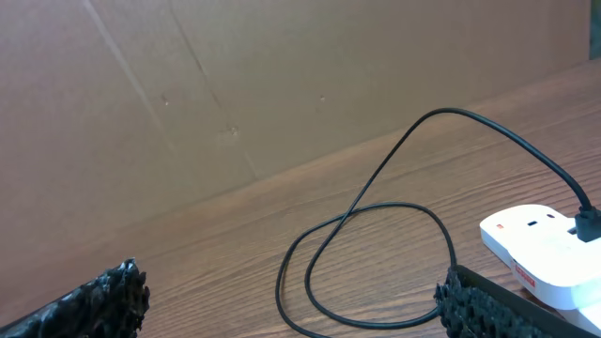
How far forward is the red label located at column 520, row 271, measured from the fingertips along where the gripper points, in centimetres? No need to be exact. 11
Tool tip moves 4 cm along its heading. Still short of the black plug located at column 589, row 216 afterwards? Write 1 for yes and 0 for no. 1
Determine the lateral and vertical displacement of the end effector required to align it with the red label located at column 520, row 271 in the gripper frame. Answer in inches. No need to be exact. 7 right, then 4 down
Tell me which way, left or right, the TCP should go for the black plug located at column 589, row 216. right
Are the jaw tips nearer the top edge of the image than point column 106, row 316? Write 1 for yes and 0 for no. 1
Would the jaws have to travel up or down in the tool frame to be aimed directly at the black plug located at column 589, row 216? down
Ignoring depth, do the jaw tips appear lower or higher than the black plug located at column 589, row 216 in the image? lower
